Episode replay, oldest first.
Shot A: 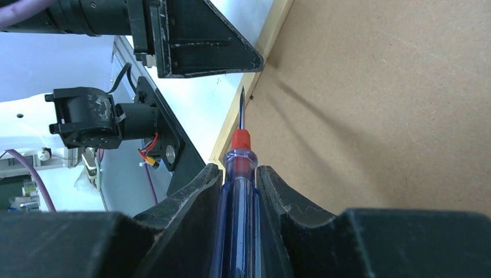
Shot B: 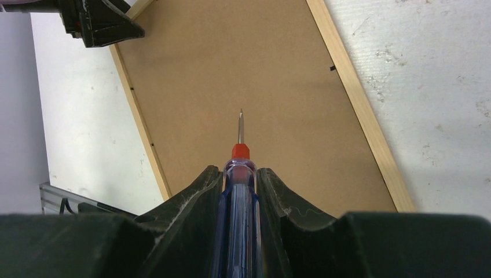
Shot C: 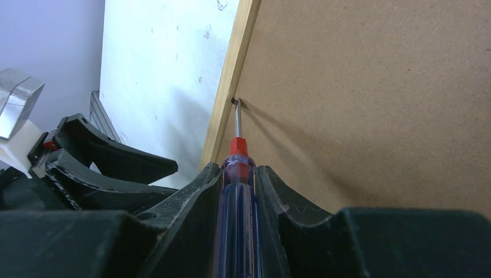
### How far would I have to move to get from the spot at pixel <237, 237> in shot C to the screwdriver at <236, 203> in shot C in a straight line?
1.8 centimeters

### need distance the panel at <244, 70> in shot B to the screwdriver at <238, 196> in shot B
23.2 centimeters

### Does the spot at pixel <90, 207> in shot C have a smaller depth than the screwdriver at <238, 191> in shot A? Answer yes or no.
no

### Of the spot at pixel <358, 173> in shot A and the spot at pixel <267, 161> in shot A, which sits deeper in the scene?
the spot at pixel <267, 161> in shot A

